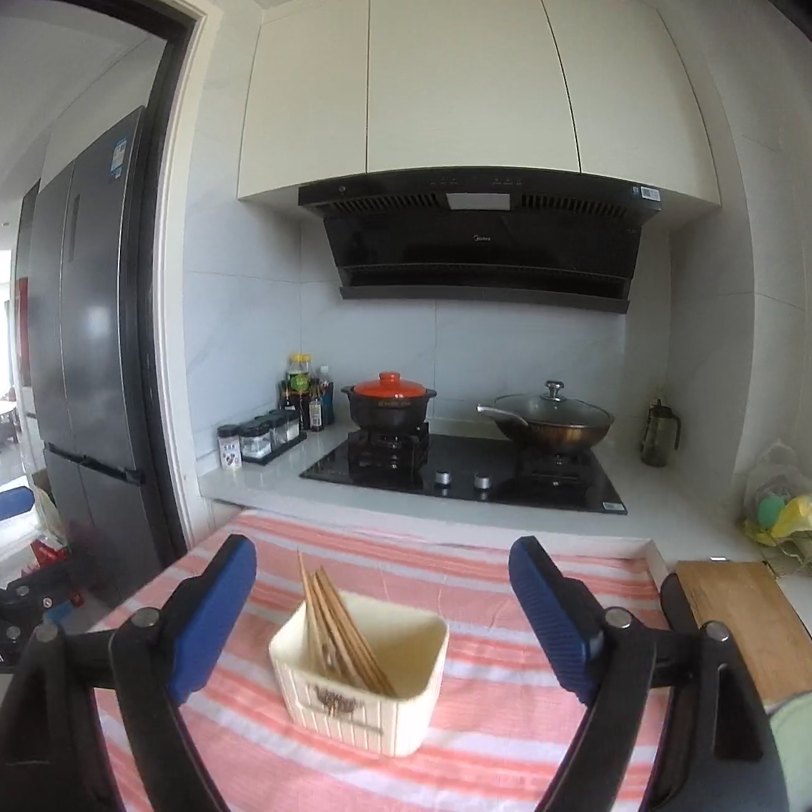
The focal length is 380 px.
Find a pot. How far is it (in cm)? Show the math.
Location: (388, 404)
Endpoints: (345, 393), (427, 410)
Size in the image = √((427 - 345)² + (410 - 393)²) = 84 px
Real size ≈ 21.6 cm
Distance from the camera = focal length × real size / size in the image = 380 × 21.6 / 84 = 97.7 cm
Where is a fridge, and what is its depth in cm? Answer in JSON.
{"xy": [83, 255], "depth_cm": 79.1}
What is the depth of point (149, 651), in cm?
6.7
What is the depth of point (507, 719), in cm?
33.7
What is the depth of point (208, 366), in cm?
89.7
